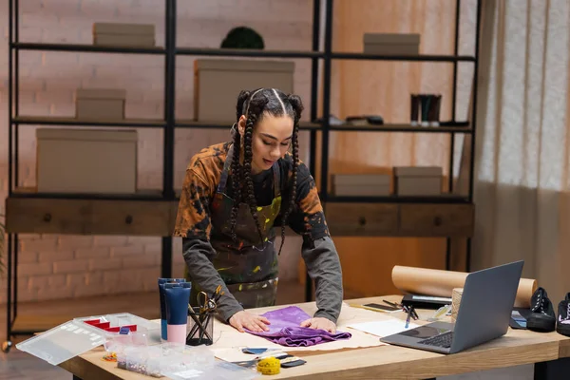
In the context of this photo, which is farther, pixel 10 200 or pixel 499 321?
pixel 10 200

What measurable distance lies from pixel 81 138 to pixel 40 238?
5.89 feet

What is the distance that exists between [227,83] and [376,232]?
1126mm

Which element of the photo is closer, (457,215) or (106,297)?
(457,215)

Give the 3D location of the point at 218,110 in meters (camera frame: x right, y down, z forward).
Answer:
(-0.35, -0.42, 7.38)

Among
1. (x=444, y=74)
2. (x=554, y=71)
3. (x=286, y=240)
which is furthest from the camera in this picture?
(x=286, y=240)

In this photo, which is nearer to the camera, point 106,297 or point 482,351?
point 482,351

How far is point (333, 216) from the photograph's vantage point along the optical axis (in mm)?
7427

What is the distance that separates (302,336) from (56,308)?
211 inches

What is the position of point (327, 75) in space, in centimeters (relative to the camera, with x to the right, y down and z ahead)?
(22, -61, 747)

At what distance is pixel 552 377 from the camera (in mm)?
3655

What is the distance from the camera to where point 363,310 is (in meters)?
4.09

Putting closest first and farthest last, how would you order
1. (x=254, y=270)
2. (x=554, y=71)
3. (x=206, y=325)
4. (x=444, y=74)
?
(x=206, y=325)
(x=254, y=270)
(x=554, y=71)
(x=444, y=74)

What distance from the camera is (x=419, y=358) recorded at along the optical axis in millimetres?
3199

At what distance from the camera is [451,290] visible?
421cm

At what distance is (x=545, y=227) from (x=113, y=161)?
222 centimetres

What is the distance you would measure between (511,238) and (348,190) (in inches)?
35.7

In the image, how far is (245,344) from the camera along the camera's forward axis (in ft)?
11.0

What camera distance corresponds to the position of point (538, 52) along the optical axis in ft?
23.3

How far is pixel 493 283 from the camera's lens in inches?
132

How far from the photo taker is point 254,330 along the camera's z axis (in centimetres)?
353

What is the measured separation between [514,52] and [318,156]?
2599 mm

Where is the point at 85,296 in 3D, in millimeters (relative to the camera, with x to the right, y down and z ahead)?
(-1298, 697, 9174)
